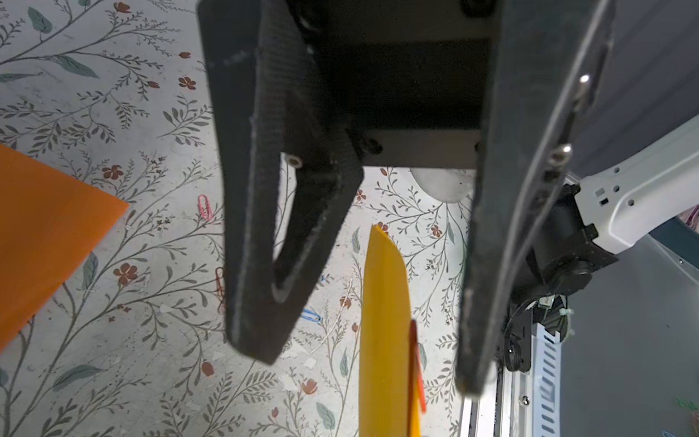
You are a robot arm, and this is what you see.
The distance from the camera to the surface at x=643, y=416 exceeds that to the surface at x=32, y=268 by 122 mm.
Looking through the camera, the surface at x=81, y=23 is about 430 mm away.
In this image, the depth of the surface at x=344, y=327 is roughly 356 mm.
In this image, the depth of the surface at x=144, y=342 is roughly 300 mm.
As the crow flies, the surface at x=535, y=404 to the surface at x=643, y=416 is 191 mm.
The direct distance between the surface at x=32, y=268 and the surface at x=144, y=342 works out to 89 mm.
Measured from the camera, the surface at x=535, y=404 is 381 mm away.
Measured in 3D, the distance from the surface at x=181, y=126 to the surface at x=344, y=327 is 245 mm.
